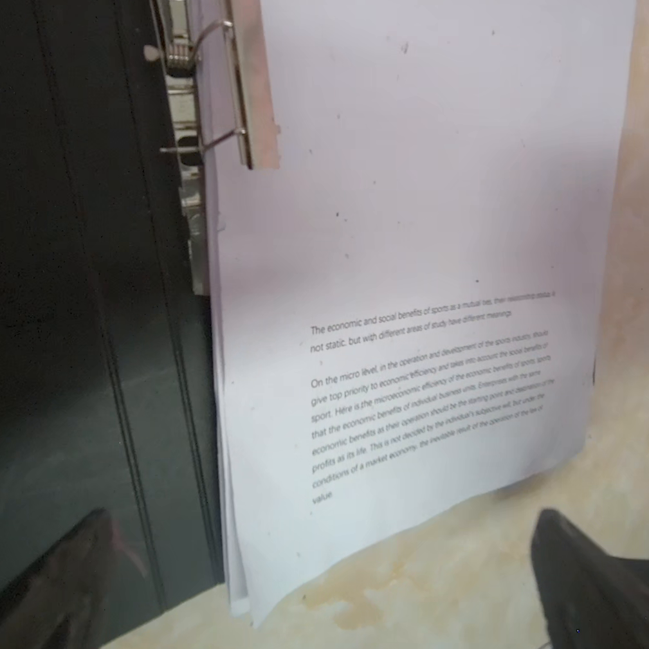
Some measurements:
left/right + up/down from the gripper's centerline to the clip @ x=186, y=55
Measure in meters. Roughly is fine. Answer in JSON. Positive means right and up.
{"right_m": -0.04, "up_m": 0.09}
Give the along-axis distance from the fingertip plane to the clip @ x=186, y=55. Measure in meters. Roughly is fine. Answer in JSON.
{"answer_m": 0.08}
